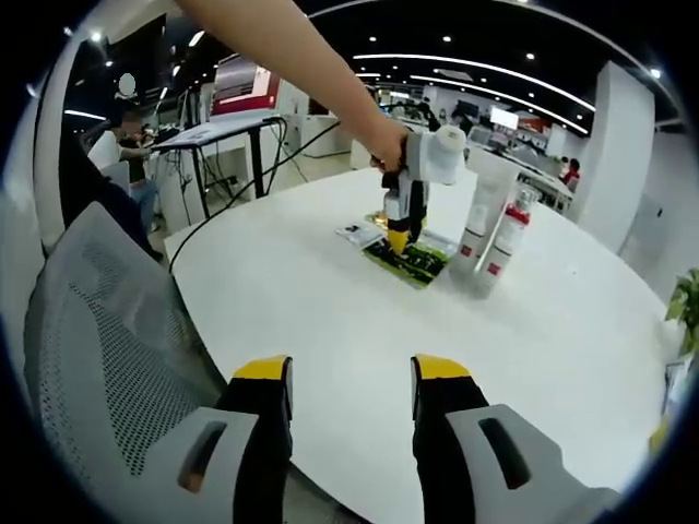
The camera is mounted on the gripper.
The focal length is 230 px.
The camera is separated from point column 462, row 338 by 0.245 m.
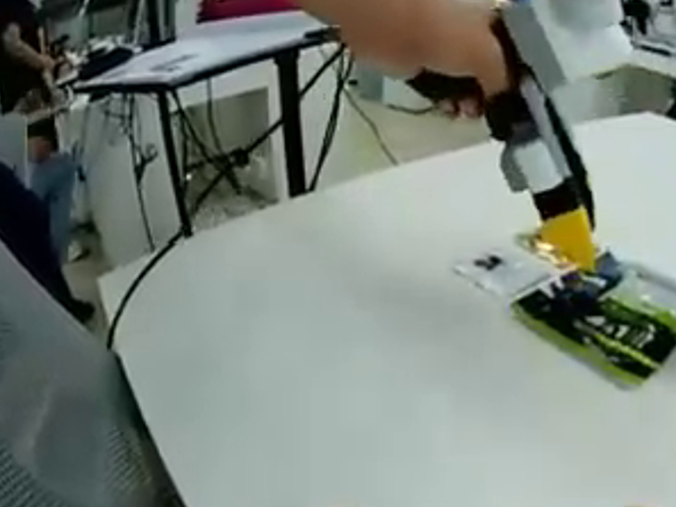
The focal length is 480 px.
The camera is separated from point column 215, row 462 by 0.259 m.
